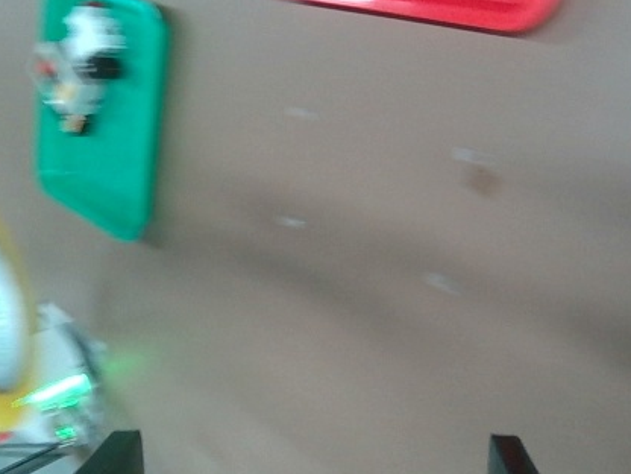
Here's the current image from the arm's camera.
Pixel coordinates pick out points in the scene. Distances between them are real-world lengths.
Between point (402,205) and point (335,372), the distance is twenty-three centimetres.
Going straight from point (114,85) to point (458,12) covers fifty-four centimetres.
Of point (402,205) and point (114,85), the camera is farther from point (114,85).
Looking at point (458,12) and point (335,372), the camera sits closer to point (458,12).
